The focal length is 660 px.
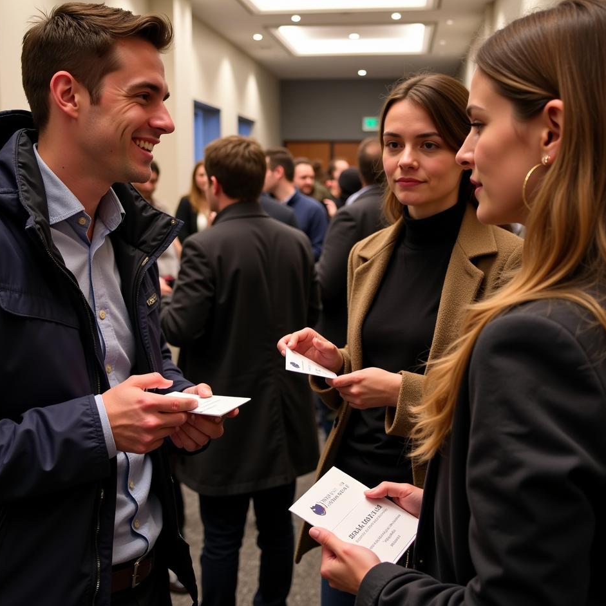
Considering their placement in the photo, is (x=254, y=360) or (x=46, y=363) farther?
(x=254, y=360)

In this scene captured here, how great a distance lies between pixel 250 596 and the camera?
2.92m

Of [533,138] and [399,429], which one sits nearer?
[533,138]

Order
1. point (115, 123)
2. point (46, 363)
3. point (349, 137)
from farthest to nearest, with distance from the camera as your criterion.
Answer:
point (349, 137) → point (115, 123) → point (46, 363)

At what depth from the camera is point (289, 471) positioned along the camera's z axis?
2.61 m

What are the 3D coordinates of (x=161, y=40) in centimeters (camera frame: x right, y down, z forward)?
(-34, -63, 158)

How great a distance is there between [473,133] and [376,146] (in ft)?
10.1

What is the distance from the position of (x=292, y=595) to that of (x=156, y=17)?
8.05 ft

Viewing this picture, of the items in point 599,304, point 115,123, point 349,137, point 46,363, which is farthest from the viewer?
point 349,137

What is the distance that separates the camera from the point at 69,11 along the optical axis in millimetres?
1468

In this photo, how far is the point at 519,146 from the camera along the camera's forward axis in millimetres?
937

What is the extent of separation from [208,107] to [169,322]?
8.21 m

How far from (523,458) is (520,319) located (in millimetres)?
164

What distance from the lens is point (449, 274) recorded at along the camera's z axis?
5.51 feet

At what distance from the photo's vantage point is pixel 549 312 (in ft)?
2.60

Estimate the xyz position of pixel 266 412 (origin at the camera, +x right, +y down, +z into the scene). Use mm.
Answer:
(-146, 436, 2632)

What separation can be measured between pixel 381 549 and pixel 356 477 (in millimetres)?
579

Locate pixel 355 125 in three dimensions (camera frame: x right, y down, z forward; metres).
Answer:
(1.23, -4.15, 15.36)

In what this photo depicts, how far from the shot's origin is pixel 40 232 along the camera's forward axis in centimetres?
123

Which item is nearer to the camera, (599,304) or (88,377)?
(599,304)

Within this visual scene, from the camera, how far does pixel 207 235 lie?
2.63 m

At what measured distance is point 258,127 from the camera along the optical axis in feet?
43.3

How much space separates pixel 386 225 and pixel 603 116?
199 cm
